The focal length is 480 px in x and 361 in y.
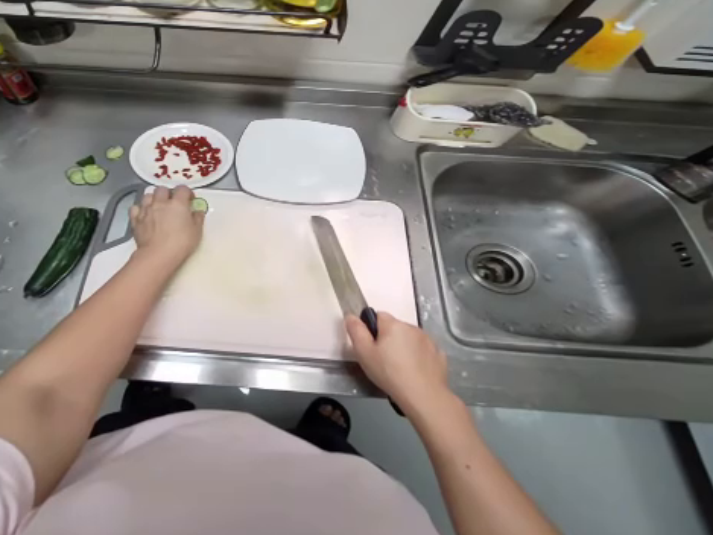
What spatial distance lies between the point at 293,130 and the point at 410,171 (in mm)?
192

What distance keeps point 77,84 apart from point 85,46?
10.7 cm

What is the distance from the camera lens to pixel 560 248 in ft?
3.205

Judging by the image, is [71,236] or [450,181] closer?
[71,236]

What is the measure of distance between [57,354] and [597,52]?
28.83 inches

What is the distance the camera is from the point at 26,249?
0.546m

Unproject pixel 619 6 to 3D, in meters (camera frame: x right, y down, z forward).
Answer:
(0.300, -0.393, 0.562)

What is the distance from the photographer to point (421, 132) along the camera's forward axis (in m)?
0.719

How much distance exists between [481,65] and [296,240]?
363mm

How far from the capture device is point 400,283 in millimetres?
653

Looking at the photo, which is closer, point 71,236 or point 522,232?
point 71,236

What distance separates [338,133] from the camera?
2.208 feet

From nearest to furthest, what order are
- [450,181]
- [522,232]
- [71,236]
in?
[71,236] < [450,181] < [522,232]

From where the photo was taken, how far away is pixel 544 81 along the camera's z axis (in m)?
0.737

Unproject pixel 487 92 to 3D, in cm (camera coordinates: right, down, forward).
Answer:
(19.3, -33.5, 71.5)

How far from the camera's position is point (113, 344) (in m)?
0.397

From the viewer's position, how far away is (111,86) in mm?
643

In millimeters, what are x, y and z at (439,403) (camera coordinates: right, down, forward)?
(60, 140, 487)

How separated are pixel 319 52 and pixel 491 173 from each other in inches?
15.29

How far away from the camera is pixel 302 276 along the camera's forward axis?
61.5cm

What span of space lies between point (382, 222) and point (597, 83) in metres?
0.432

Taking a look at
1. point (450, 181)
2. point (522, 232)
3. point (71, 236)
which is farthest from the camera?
point (522, 232)
